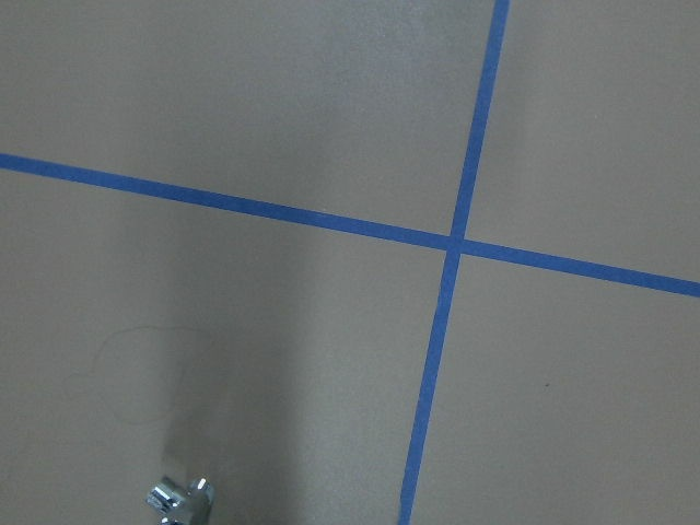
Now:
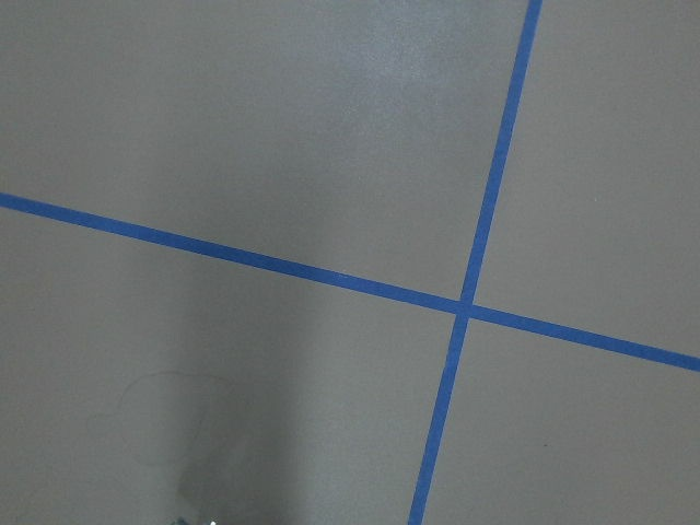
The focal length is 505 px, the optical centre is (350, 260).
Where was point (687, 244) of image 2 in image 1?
[696, 162]
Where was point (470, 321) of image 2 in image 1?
[462, 256]
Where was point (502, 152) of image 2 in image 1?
[490, 71]
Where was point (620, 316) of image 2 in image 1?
[624, 244]
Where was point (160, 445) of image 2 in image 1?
[141, 403]
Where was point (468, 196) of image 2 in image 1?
[455, 122]
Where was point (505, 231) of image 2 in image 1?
[497, 158]
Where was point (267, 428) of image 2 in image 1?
[252, 380]
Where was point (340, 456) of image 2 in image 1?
[331, 405]
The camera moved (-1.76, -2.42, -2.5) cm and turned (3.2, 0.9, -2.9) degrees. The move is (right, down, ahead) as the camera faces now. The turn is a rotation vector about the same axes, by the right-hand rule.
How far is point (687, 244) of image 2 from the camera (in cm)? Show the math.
In image 1: (696, 162)
Lens distortion: small
With the camera's turn undone = (696, 162) rotated by (-3.2, -0.9, 2.9) degrees = (685, 209)
Disparity in y = 209 − 244 = -35 px
Pixels from centre = 209 − 260 = -51 px
Depth = (focal length × move down − pixels from centre × move ahead) / disparity = (505 × (-2.42) − (-51) × (-2.5)) / (-35) = (-1222.1 − 127.5) / (-35) = -1349.6 / (-35) = 38.6 cm
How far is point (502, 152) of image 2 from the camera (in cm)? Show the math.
In image 1: (490, 71)
Lens distortion: small
With the camera's turn undone = (490, 71) rotated by (-3.2, -0.9, 2.9) degrees = (487, 110)
Disparity in y = 110 − 152 = -42 px
Pixels from centre = 110 − 260 = -150 px
Depth = (focal length × move down − pixels from centre × move ahead) / disparity = (505 × (-2.42) − (-150) × (-2.5)) / (-42) = (-1222.1 − 375) / (-42) = -1597.1 / (-42) = 38.0 cm
